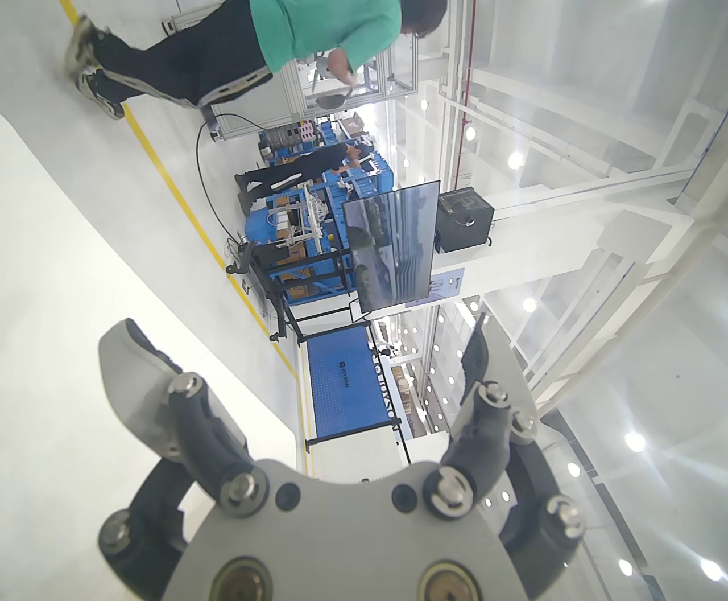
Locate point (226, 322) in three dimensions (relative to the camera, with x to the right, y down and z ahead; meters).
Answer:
(-0.889, 0.129, 1.975)

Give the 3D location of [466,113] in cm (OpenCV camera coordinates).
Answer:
(222.2, -360.4, 495.6)

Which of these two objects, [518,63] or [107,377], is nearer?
[107,377]

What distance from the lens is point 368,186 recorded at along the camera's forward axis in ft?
12.778

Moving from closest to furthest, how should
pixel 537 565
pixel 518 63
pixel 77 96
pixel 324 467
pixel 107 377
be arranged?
1. pixel 537 565
2. pixel 107 377
3. pixel 77 96
4. pixel 324 467
5. pixel 518 63

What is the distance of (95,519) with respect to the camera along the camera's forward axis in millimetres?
229

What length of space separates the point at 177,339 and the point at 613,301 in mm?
5588

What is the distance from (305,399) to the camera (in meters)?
3.566

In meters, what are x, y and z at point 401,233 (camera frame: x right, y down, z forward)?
(0.472, -0.628, 2.386)

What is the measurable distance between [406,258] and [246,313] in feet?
5.119

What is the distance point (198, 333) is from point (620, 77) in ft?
17.971

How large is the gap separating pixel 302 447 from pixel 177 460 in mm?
3446

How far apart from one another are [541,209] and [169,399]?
472.5 cm

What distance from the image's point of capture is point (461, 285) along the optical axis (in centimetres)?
376.5

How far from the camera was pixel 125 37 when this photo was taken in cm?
135.3

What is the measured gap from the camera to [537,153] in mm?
4156

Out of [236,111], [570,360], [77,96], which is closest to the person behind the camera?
[77,96]

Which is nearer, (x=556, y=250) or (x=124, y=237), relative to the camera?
(x=124, y=237)

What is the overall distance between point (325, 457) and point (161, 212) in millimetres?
2888

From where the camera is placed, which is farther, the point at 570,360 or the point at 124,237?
the point at 570,360

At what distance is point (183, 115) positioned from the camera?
1.978 metres

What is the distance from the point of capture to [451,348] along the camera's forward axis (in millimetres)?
6295

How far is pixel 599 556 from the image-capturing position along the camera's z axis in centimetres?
420.7
